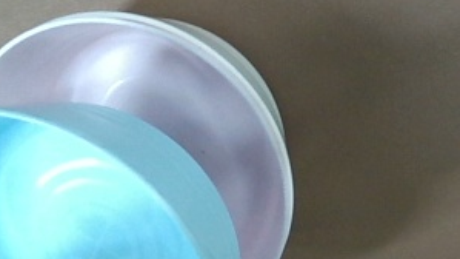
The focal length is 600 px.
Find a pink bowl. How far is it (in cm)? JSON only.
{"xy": [174, 99], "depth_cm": 22.3}
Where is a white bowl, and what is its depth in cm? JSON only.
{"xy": [266, 102], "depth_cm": 22.2}
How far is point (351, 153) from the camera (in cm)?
23.2
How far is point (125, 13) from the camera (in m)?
0.228
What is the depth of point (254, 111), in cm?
21.7
